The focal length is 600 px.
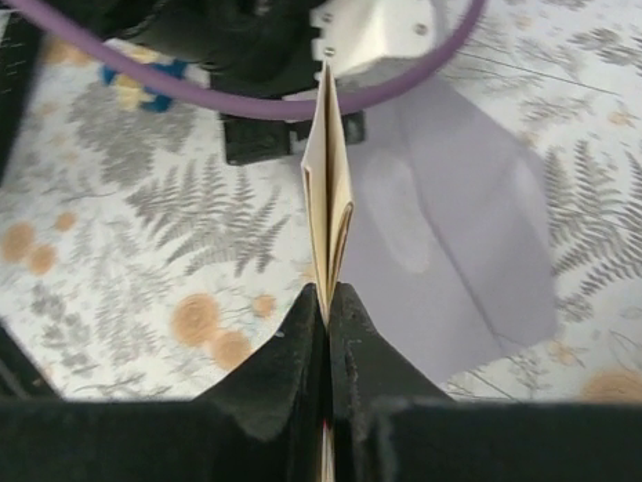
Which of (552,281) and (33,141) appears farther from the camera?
(33,141)

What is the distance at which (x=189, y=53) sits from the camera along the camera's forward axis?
11.98 inches

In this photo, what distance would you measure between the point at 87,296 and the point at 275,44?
11.07 inches

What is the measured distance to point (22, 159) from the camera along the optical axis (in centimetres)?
58.5

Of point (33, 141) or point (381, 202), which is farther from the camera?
point (33, 141)

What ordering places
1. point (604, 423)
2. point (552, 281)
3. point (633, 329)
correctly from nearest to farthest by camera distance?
1. point (604, 423)
2. point (633, 329)
3. point (552, 281)

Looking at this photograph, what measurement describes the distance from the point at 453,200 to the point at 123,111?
32.6 cm

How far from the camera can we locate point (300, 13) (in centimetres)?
33.9

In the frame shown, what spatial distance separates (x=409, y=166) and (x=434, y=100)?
57 millimetres

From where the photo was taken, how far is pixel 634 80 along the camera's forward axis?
15.56 inches

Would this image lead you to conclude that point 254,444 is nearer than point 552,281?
Yes

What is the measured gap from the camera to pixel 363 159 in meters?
0.449

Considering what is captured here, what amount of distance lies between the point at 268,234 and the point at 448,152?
0.481 feet

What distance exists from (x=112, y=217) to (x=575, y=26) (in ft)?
1.311

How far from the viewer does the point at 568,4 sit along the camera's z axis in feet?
1.420

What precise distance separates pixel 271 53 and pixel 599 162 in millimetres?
223

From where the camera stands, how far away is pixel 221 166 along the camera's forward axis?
19.46 inches

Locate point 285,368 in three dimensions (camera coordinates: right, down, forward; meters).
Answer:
(-0.005, 0.019, 0.092)

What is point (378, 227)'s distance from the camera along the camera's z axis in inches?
16.74

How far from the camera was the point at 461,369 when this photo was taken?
0.372 metres

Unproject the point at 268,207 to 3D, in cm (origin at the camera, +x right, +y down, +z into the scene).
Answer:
(-4.0, -2.6, 46.4)

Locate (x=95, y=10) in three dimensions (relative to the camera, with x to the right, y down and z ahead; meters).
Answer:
(-0.096, -0.098, 0.251)

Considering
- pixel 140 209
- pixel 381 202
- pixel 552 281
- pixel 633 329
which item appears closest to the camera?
pixel 633 329
